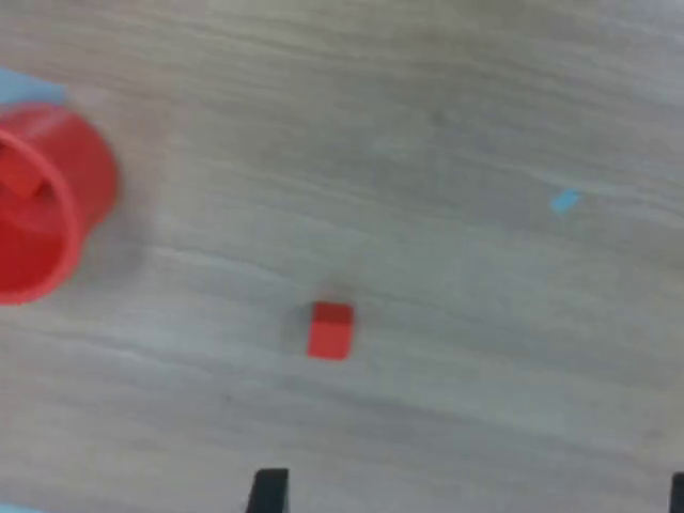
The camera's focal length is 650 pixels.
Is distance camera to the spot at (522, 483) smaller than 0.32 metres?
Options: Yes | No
No
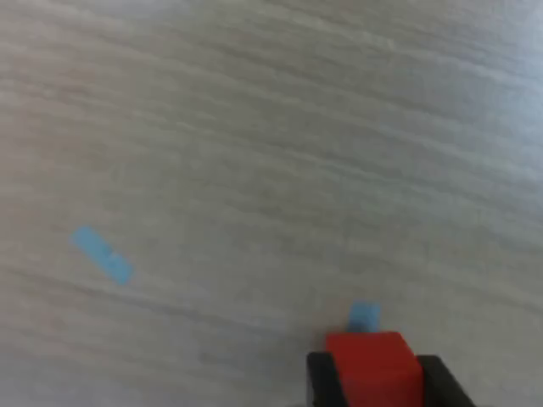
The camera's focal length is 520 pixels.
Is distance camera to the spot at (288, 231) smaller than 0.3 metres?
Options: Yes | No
Yes
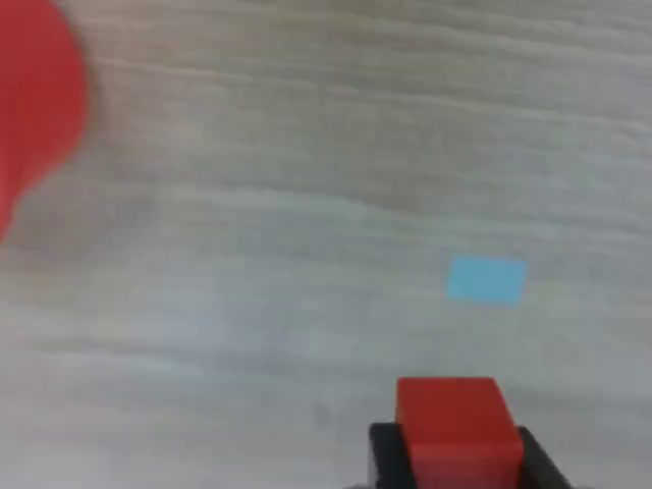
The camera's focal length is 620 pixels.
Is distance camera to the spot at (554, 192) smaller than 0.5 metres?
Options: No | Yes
Yes
